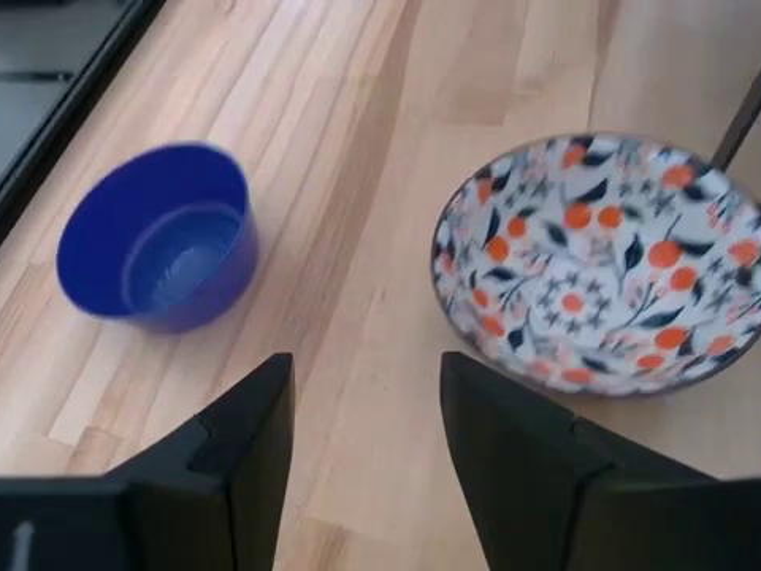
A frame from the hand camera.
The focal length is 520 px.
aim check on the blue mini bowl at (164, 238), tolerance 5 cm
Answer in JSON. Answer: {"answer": false}
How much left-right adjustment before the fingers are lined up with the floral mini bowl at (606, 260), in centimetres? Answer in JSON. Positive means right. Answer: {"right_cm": 12.1}
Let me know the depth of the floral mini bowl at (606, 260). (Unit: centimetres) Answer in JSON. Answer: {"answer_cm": 23.9}
